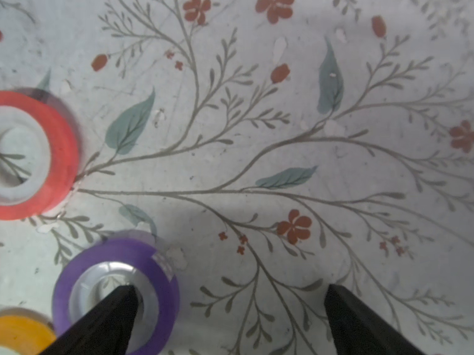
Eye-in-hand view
The yellow strip is positioned to the gripper's left.
The distance from the camera to the yellow strip is 9.6 cm.
